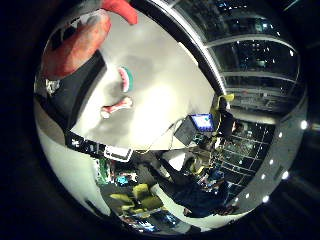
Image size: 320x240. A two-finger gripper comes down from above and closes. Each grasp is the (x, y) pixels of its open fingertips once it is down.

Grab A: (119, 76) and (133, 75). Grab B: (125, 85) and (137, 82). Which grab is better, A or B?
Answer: A

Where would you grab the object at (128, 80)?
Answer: [[120, 80], [133, 76]]

